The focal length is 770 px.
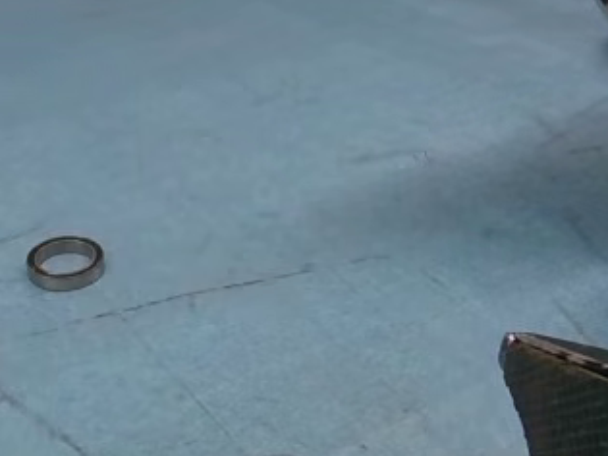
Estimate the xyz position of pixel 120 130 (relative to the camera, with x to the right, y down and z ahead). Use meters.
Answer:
(-0.071, -0.038, 0.294)

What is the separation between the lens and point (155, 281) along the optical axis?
218 millimetres

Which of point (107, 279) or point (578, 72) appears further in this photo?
point (578, 72)

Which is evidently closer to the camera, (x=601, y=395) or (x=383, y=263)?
(x=601, y=395)

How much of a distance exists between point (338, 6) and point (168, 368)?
0.296 metres

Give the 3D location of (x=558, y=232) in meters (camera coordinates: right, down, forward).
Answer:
(0.078, 0.002, 0.253)

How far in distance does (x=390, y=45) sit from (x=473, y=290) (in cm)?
19.6

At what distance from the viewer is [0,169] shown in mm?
263

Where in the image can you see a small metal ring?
(66, 263)

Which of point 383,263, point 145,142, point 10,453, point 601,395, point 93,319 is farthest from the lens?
point 145,142

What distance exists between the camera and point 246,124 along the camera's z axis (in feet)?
1.004

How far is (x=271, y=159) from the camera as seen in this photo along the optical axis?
282 millimetres

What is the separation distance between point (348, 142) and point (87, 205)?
104mm

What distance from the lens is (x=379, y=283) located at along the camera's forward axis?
8.88 inches

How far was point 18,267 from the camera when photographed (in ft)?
0.712

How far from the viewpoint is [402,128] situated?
30.9cm

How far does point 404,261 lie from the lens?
0.234 meters
